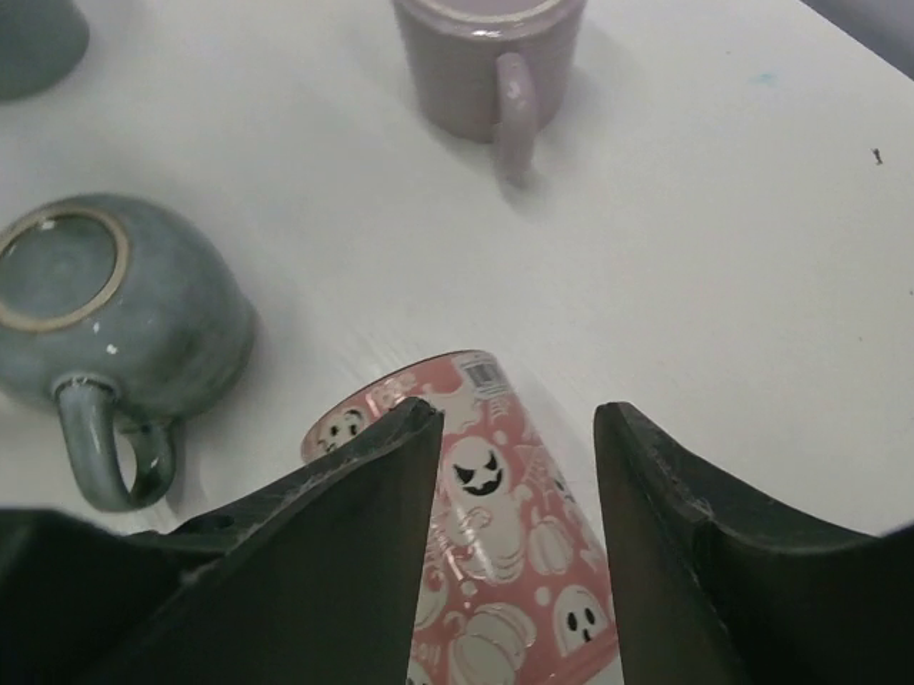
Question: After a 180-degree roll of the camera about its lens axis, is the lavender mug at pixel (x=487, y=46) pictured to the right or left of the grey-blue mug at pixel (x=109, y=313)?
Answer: left

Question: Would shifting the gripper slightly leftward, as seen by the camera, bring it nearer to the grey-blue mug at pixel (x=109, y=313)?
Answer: yes

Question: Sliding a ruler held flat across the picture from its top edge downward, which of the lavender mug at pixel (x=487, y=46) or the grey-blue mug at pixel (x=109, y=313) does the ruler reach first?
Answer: the lavender mug

